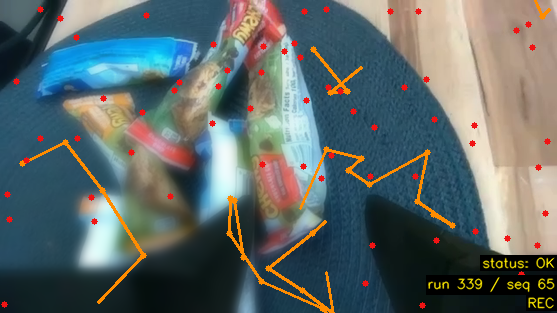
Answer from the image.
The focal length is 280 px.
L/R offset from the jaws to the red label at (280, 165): left: 1.1 cm
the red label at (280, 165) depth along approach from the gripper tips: 3.4 cm
